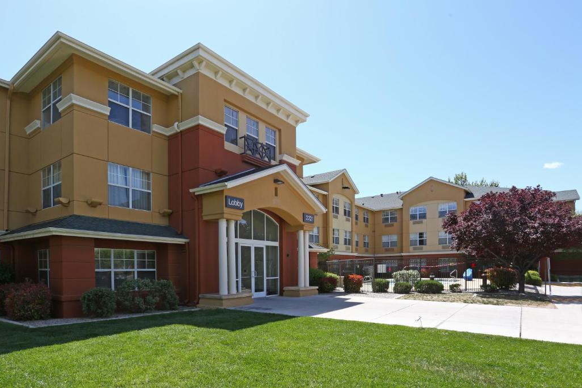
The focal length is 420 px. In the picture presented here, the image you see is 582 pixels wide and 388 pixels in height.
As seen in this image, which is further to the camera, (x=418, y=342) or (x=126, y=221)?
(x=126, y=221)

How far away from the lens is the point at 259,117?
19.2 metres

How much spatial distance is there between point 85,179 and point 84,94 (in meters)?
2.89

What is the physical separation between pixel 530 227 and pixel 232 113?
13.2 m

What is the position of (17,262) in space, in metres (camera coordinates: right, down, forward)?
(-9.67, 2.44, 14.70)

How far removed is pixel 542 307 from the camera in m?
14.2

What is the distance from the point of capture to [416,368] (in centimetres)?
644

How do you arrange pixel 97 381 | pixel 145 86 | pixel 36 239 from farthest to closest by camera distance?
1. pixel 145 86
2. pixel 36 239
3. pixel 97 381

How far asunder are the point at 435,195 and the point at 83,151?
3563 centimetres

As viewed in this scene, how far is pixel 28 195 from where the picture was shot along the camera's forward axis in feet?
53.1

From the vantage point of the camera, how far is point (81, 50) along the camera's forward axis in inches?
532

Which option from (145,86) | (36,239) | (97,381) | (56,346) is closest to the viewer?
(97,381)

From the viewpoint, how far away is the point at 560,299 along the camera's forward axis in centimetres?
1687

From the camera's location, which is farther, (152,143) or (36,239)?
(152,143)

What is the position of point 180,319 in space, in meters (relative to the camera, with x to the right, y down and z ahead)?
(-2.98, 3.41, 11.26)

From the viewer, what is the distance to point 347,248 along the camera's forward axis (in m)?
40.5

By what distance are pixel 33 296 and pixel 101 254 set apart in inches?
103

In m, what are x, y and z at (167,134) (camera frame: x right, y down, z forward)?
(-4.97, -2.39, 16.81)

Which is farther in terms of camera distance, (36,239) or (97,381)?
(36,239)

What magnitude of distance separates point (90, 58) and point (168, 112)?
3739 millimetres

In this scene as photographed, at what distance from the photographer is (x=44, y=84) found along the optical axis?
1574cm

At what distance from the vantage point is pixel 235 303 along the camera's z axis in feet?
48.3

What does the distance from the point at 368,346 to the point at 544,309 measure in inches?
351
